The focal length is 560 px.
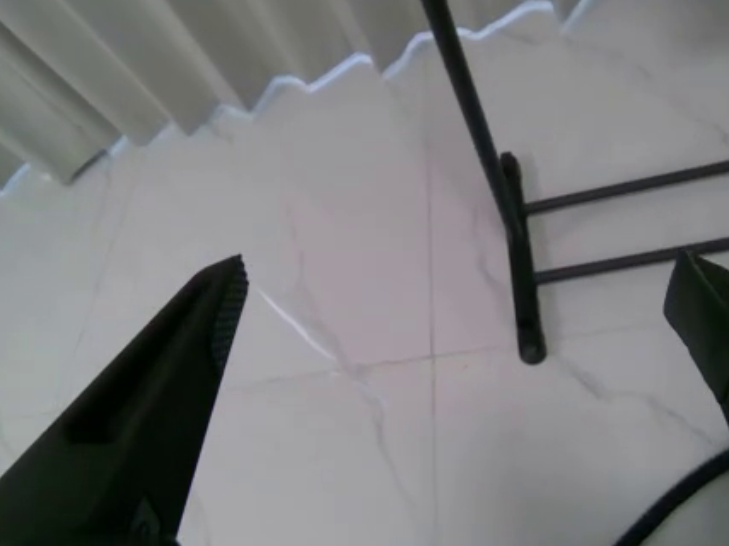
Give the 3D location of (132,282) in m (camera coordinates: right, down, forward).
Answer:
(-0.507, 0.022, 1.268)

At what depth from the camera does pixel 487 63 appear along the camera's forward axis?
1.182 m

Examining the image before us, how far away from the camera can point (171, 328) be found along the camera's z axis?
188 millimetres

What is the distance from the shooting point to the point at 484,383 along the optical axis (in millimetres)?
826

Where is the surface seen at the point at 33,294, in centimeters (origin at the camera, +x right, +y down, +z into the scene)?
(-78.1, 5.2, 138.0)

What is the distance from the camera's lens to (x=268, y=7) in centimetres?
122.1

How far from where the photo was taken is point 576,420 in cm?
74.3

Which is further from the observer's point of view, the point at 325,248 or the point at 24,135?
the point at 24,135

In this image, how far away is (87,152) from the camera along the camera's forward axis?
1557 mm

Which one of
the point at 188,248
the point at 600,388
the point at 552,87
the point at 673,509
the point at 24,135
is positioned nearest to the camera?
the point at 673,509

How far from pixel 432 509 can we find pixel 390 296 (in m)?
0.364

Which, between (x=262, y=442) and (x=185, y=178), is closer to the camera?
(x=262, y=442)

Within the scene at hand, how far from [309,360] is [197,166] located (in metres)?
0.660

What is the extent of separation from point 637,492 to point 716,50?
81.0cm

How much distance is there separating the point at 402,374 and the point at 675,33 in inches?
33.03

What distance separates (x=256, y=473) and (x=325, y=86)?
0.897m

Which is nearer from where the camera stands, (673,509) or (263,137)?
(673,509)

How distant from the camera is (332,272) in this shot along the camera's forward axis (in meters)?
1.059

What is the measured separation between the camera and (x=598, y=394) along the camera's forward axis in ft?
2.454

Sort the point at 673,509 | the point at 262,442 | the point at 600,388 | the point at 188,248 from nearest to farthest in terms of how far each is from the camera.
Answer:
the point at 673,509, the point at 600,388, the point at 262,442, the point at 188,248

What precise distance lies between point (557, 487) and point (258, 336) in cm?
58.6

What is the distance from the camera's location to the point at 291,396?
952mm

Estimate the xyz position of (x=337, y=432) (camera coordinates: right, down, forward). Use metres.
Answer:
(-0.041, 0.254, 0.884)
